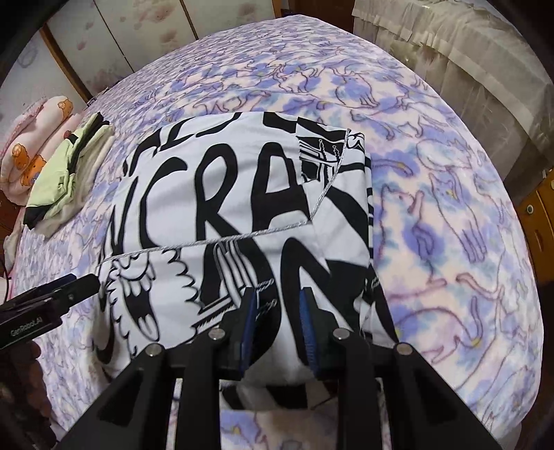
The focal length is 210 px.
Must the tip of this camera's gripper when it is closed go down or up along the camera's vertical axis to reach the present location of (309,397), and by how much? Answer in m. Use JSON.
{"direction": "down", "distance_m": 0.061}

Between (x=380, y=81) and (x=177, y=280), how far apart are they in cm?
41.0

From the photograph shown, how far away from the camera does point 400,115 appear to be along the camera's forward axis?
226 mm

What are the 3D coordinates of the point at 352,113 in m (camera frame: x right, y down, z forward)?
(0.099, -0.168, 0.234)

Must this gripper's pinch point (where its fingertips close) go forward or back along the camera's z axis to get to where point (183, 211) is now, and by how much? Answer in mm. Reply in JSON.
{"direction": "forward", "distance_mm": 27}

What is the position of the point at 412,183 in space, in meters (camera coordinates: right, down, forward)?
(0.143, -0.059, 0.187)

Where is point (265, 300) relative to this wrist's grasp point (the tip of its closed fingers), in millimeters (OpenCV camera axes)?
(-9, 2, 0)

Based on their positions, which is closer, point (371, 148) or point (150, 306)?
point (150, 306)

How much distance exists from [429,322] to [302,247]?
0.134 meters

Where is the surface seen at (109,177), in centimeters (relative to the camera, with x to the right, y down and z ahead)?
(-32.8, -12.0, 30.3)

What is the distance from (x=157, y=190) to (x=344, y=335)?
0.594 feet

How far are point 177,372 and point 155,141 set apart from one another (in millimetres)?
250

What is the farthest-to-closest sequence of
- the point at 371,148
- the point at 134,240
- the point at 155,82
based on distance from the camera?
the point at 155,82 → the point at 371,148 → the point at 134,240

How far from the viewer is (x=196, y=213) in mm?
155

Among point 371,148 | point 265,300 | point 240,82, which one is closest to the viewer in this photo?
point 265,300

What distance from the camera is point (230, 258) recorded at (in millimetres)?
142

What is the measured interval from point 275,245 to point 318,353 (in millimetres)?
84

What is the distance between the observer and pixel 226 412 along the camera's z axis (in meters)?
0.136

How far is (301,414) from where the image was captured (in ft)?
0.436

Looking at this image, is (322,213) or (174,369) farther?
(322,213)

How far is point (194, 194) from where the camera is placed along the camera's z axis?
159 millimetres

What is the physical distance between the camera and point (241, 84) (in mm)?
330

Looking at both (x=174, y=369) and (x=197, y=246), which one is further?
(x=197, y=246)

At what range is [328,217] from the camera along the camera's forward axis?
0.478 feet

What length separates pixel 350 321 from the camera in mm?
122

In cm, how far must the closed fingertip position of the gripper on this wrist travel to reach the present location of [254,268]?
2.6

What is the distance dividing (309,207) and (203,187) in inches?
3.33
